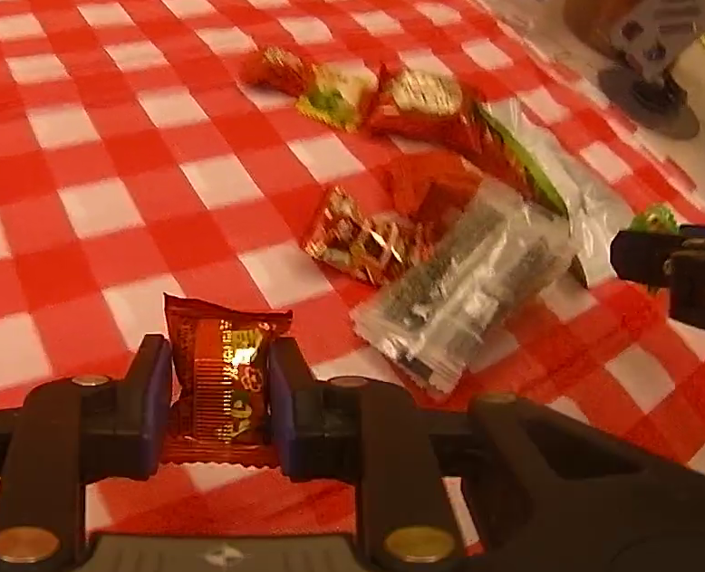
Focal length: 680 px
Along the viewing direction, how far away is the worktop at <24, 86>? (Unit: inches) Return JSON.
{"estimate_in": 11.7}

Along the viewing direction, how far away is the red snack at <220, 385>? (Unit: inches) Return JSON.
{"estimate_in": 5.7}

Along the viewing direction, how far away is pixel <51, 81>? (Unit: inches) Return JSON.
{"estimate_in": 12.1}

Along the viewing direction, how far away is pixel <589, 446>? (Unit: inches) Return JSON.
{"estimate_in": 3.5}

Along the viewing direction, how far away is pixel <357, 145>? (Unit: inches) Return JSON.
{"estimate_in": 13.2}

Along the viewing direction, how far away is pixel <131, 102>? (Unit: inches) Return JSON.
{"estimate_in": 12.3}

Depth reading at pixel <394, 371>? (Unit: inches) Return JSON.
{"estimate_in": 9.7}

